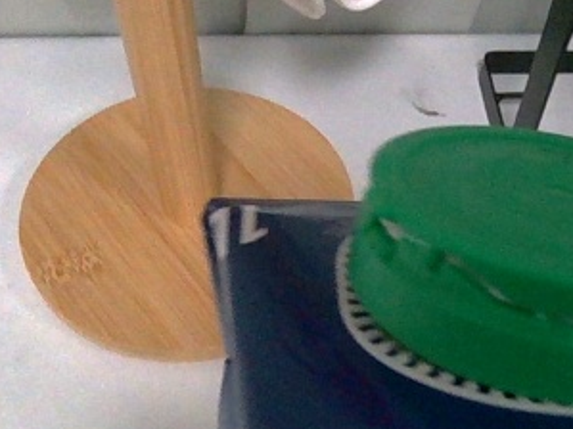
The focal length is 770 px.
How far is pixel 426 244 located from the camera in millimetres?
65

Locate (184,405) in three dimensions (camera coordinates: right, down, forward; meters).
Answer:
(-0.034, 0.065, 0.262)

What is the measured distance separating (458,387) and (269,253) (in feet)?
0.089

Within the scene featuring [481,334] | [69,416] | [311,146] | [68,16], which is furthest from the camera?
[68,16]

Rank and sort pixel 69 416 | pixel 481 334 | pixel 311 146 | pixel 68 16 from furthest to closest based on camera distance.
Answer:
pixel 68 16
pixel 311 146
pixel 69 416
pixel 481 334

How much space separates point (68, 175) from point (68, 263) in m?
0.041

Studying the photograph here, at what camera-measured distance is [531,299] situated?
6.1 centimetres

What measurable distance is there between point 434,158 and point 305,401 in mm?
28

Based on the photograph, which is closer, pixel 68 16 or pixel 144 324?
pixel 144 324

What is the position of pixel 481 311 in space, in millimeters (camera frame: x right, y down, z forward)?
(16, 8, 62)

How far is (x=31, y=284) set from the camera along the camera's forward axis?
0.291 metres

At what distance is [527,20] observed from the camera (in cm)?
36.4

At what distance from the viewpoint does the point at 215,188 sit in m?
0.283

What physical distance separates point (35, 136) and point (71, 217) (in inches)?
2.31

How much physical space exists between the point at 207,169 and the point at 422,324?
0.695ft

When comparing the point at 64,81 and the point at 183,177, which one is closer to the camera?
the point at 183,177

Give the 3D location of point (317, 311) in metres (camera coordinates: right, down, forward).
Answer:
(0.003, 0.009, 0.072)

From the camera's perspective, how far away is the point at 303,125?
1.050 feet

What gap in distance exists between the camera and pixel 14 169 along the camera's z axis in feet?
1.063

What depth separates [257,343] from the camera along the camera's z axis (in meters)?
0.073

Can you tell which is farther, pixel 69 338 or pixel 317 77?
pixel 317 77

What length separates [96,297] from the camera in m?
0.273
